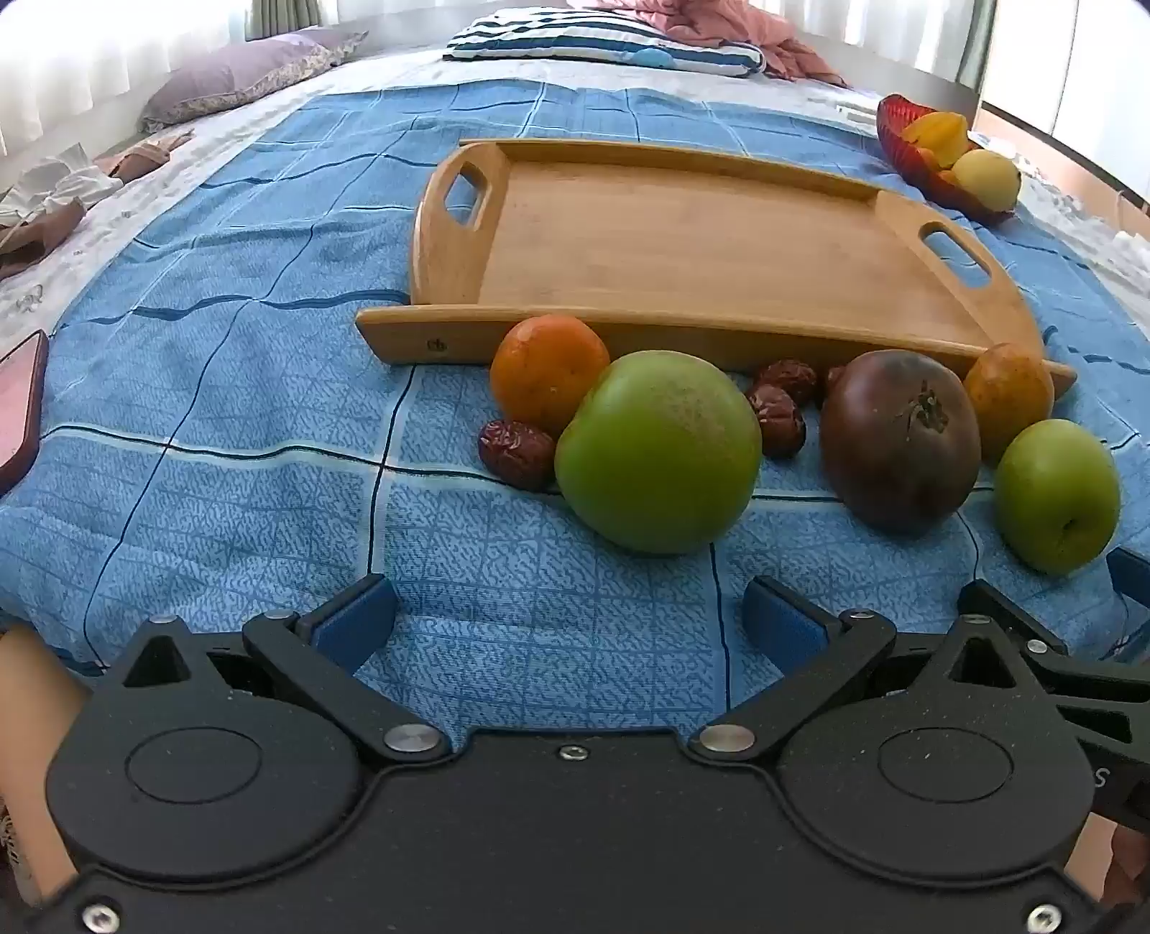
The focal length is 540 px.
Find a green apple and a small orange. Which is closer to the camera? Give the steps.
Green apple: at (656, 458), depth ≈ 13.2 cm
Small orange: at (548, 358), depth ≈ 16.9 cm
Depths: 13.2 < 16.9
Closer: green apple
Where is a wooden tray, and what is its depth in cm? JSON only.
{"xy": [732, 261], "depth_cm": 27.6}
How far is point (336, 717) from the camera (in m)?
0.061
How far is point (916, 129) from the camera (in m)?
0.469
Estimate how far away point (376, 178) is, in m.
0.353
